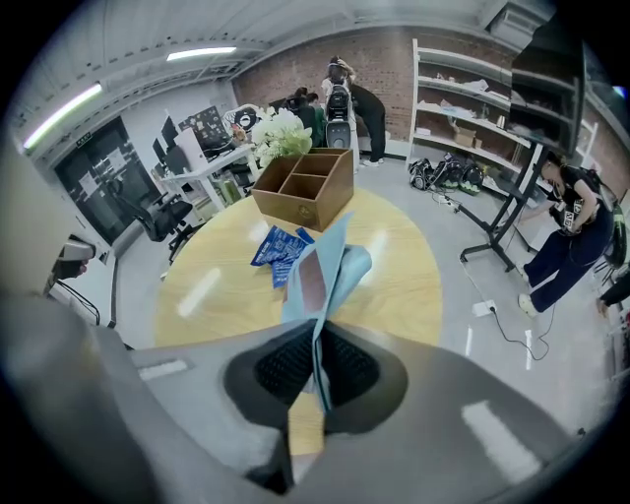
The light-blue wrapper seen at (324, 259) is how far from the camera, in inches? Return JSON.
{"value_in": 4.9}

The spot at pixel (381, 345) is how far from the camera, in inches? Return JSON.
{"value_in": 2.6}

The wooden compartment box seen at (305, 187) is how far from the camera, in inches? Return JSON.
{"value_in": 11.7}

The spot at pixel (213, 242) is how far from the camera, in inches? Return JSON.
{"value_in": 13.1}

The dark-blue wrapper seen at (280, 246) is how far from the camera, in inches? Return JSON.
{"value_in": 10.0}

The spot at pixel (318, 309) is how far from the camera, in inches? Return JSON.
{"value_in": 4.5}

